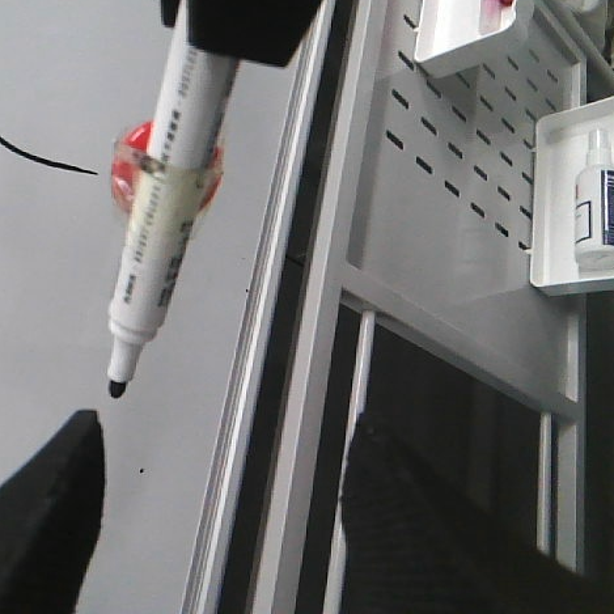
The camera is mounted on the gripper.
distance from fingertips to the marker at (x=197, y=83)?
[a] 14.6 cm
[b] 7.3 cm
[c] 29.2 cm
b
